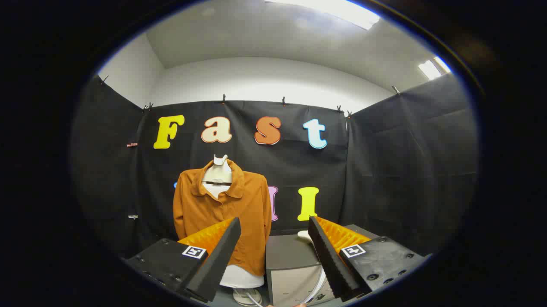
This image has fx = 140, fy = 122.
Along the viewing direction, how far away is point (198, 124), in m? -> 0.973m
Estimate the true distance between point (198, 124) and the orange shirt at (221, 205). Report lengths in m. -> 0.783m
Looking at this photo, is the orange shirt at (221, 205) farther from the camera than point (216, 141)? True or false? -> false
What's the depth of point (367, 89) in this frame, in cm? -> 167.7cm
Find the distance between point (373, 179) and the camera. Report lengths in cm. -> 83.9cm
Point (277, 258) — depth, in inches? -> 15.7in
